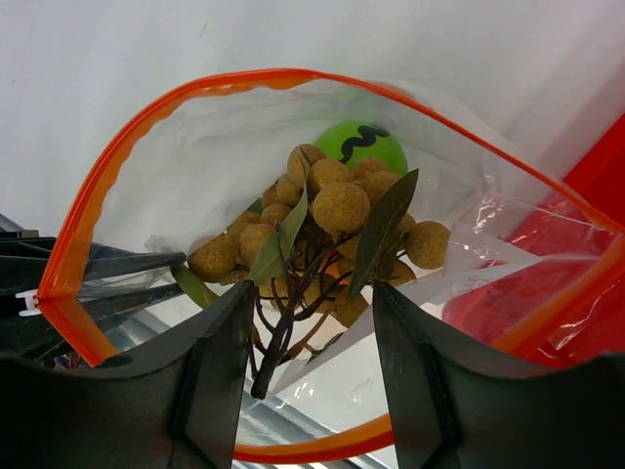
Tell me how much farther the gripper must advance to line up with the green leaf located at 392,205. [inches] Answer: 1.1
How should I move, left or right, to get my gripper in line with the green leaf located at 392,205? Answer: right
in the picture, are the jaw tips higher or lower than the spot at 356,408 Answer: higher
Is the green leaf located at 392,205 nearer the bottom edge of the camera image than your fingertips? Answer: no
